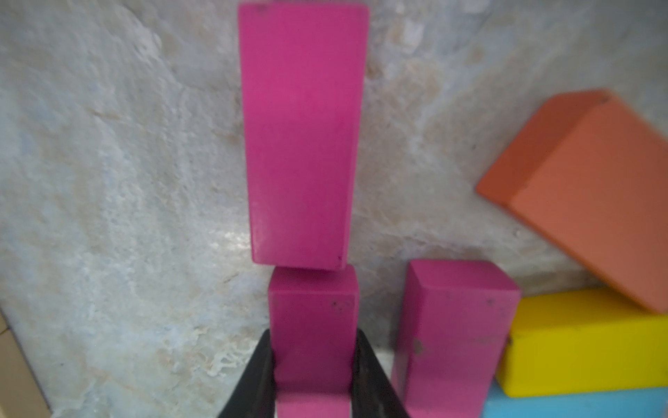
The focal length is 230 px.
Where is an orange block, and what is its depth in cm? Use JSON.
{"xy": [593, 195], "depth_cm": 5.9}
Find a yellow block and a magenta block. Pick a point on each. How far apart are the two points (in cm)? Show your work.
Yellow block: pixel (586, 351), depth ~ 7.5 cm
Magenta block: pixel (313, 318), depth ~ 7.2 cm
Difference in the image plane ~ 8.8 cm
Depth difference = 7.5 - 7.2 = 0.3 cm
Distance = sqrt(difference in the image plane**2 + depth difference**2) = sqrt(8.8**2 + 0.3**2) = 8.8 cm
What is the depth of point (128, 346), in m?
0.11
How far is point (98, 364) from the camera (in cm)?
11.3
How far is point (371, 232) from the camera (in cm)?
8.2
